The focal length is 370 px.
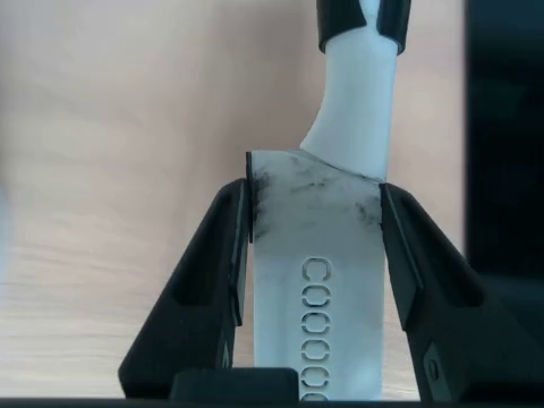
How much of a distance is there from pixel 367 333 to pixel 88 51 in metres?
0.315

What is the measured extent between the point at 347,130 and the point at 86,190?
8.58 inches

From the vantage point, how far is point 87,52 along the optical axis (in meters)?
0.315

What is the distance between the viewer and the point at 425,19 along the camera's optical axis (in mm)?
318

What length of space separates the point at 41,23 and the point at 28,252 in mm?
202

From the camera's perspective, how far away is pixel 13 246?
267 millimetres

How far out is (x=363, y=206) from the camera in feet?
0.449

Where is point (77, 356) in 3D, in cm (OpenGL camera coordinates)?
(-12.6, -10.0, -24.6)

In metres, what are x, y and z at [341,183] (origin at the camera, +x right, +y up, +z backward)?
(0.026, 0.008, -0.138)

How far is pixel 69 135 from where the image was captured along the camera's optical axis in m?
0.292

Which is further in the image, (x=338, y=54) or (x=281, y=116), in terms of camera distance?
(x=281, y=116)

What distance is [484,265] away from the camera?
9.88 inches

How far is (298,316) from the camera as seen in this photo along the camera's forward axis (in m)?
0.136

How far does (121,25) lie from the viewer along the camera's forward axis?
0.323 metres

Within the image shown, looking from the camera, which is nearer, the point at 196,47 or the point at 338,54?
the point at 338,54

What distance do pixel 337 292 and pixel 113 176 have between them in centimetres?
21.1

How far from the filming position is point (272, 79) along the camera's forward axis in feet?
1.000

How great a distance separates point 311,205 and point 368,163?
2.7 centimetres

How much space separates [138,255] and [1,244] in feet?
0.307

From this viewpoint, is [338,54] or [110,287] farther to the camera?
[110,287]

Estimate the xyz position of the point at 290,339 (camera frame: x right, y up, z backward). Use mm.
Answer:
(7, -50, -136)
